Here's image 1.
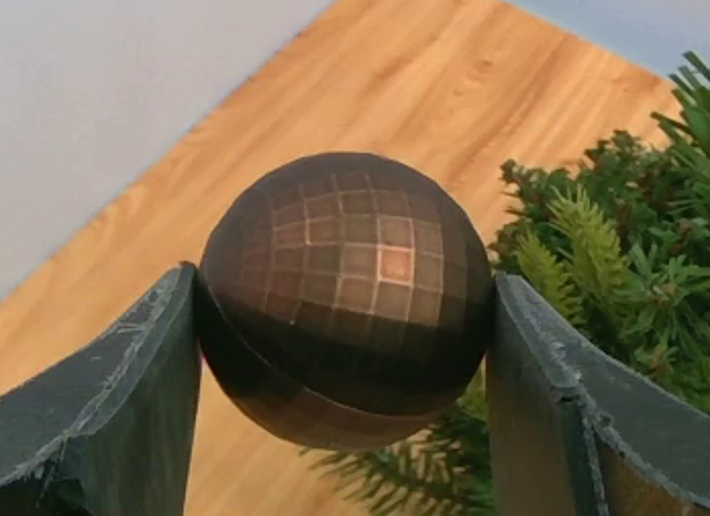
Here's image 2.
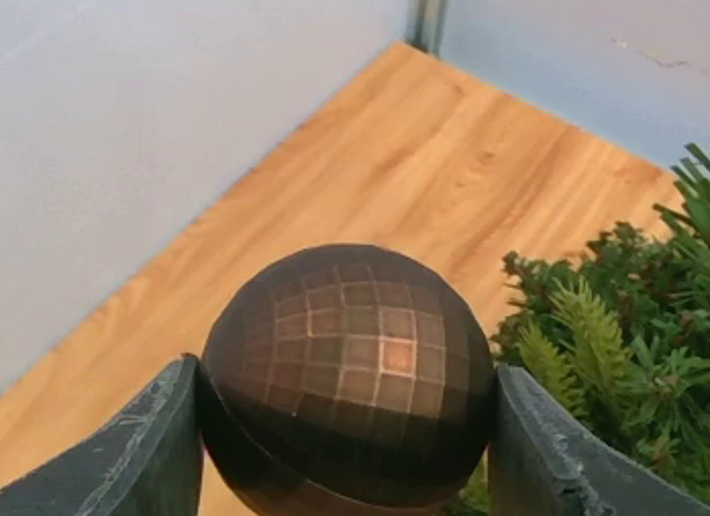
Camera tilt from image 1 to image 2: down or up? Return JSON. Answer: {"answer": "up"}
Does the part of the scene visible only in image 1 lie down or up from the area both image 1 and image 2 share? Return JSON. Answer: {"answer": "down"}
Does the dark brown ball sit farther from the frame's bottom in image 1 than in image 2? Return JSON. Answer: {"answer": "yes"}
